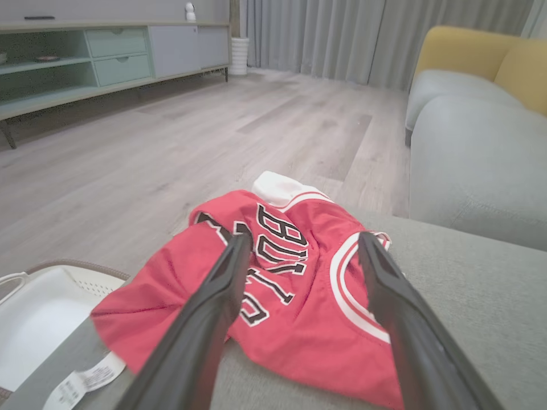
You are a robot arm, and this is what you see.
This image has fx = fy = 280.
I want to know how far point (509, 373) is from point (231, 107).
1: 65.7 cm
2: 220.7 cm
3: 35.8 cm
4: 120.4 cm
2
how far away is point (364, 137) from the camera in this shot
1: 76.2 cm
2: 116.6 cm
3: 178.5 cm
3
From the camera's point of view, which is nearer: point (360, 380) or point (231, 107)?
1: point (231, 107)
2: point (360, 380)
2
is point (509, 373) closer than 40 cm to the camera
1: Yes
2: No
1
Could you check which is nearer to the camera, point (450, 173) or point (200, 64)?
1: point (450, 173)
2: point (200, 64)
1
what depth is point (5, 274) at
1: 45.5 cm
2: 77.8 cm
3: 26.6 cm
2
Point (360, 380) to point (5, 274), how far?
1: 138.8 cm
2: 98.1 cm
2
